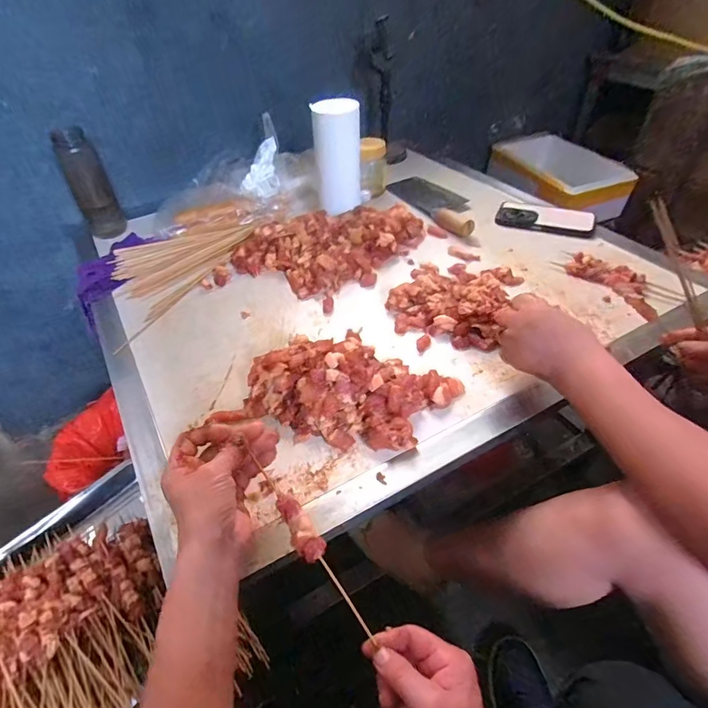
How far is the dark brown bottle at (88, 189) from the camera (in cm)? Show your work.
Opposite edges: (64, 127), (113, 238)
True span ≈ 23.5 cm
Apparent span = √((113 - 64)² + (238 - 127)²) = 121 px
Focal length ≈ 430 px
Distance = focal length × true span / apparent span = 430 × 23.5 / 121 = 83.5 cm
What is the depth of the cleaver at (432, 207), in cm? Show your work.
Opposite edges: (388, 184), (471, 234)
True span ≈ 19.5 cm
Apparent span = √((471 - 388)² + (234 - 184)²) = 97 px
Distance = focal length × true span / apparent span = 430 × 19.5 / 97 = 86.4 cm
